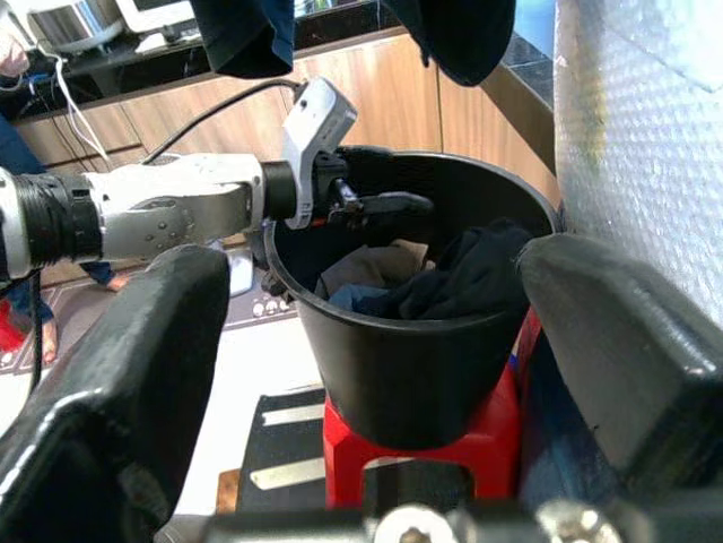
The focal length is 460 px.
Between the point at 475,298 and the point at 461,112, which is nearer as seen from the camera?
the point at 475,298

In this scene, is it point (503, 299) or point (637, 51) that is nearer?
point (637, 51)

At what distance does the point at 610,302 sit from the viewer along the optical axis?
0.070 m

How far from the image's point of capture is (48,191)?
25.8 cm

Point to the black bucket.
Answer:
(429,341)

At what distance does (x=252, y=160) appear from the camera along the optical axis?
12.87 inches

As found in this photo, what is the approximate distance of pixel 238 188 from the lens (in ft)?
1.034

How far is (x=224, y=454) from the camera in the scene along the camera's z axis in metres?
1.006

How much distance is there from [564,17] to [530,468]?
0.443 metres

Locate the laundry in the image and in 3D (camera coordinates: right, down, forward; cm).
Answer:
(452, 277), at (8.8, 1.3, 39.9)

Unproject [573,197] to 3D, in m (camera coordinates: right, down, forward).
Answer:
(0.181, -0.054, 0.366)

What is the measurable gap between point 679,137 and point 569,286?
0.182m

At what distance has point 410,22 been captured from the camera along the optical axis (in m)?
0.298

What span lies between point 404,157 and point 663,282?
507 mm

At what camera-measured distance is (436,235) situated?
594 mm

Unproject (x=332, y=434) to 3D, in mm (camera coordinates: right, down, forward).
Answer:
(-25, 224, 589)

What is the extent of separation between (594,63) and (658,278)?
0.868ft

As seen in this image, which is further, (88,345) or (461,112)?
(461,112)

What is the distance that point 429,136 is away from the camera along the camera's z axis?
137.3 centimetres
